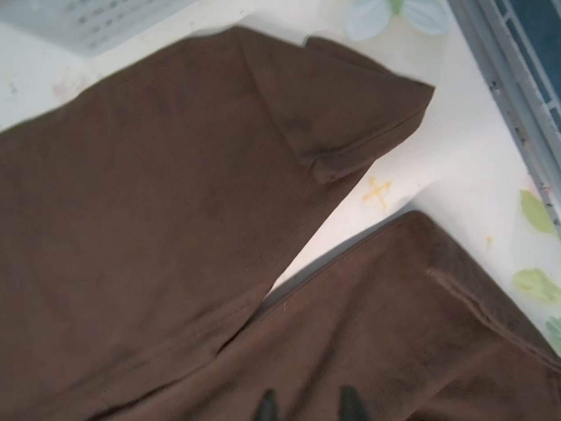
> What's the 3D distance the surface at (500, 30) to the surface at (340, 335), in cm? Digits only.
32.3
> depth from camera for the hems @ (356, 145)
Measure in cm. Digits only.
24.0
